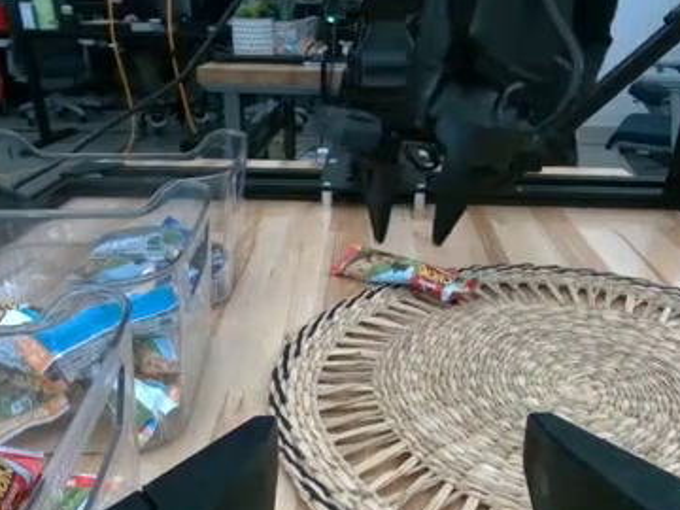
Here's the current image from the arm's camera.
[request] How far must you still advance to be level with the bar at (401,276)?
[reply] 0.394 m
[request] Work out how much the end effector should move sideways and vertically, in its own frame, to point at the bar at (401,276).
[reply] right 0.030 m; down 0.068 m
